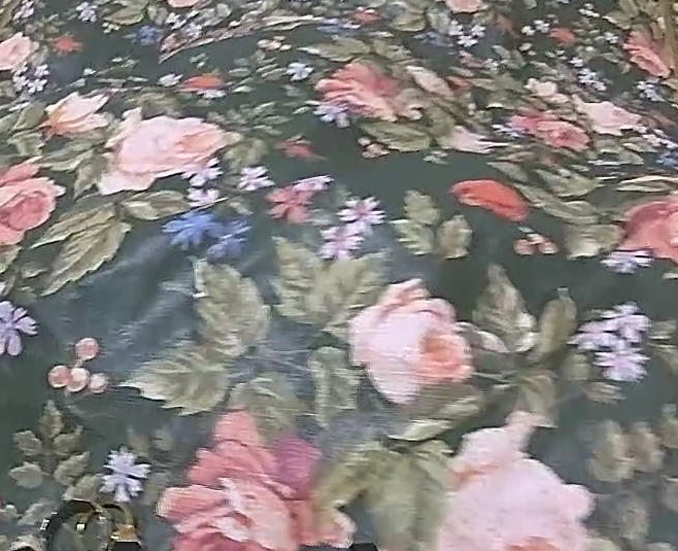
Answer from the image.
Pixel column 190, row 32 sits 51.4 cm from the camera.
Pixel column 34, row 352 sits 18.0 cm from the camera.
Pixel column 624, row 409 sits 13.5 cm from the camera.
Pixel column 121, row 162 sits 24.2 cm from the camera.
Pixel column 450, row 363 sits 17.1 cm from the camera.
